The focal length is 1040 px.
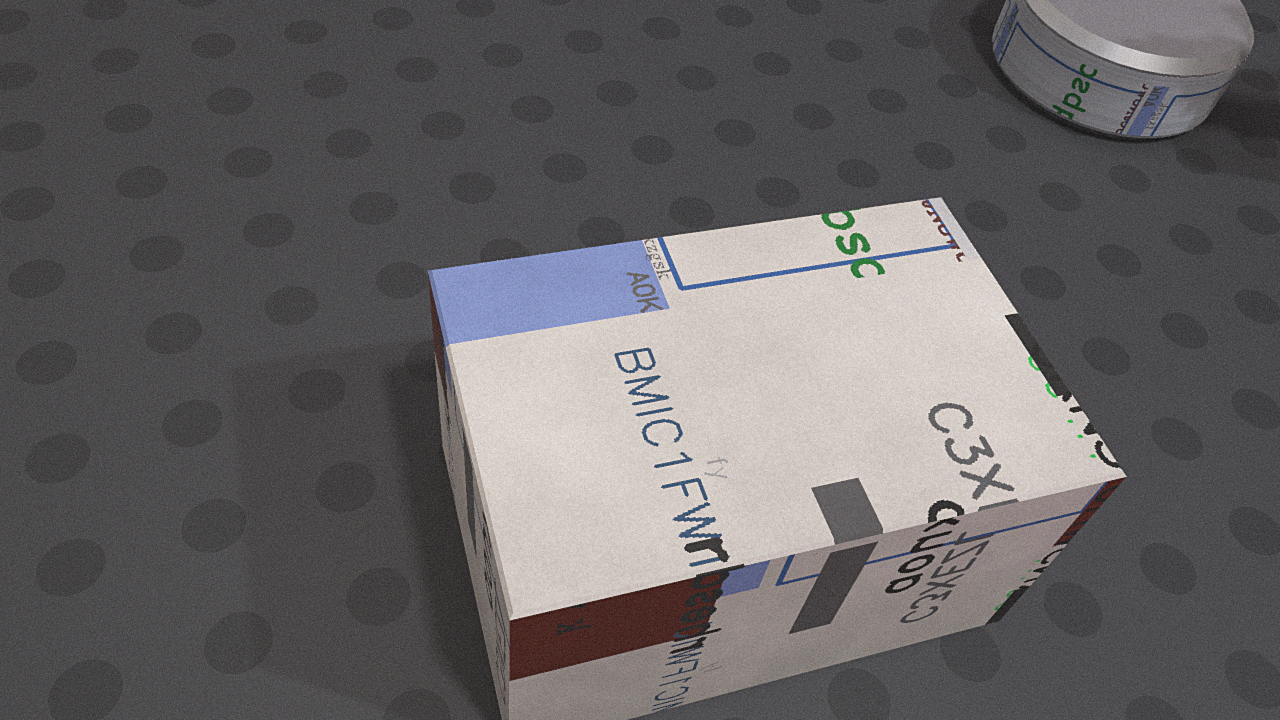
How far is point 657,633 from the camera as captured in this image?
19.2 cm

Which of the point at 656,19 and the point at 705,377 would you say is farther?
the point at 656,19

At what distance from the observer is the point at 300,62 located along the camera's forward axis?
35.6 cm

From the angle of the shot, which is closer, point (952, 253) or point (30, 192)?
point (952, 253)

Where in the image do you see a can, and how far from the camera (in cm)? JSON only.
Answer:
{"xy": [1123, 60], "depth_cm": 35.0}

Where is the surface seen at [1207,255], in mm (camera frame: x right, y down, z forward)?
(187, -34, 341)

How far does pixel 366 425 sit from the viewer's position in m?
0.268

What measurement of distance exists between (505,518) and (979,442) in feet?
0.301

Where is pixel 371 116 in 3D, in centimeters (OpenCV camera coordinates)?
(-8.9, -8.0, 34.2)

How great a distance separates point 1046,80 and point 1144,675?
0.215m

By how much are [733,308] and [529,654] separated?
8.0cm

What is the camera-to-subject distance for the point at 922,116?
372 millimetres

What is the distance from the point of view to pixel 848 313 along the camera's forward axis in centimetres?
21.7

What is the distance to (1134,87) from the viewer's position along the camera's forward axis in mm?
355

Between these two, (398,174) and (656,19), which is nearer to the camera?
(398,174)

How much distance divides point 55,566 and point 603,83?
228 millimetres

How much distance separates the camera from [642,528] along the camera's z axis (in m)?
0.181

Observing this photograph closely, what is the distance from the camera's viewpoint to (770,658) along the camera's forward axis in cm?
22.2
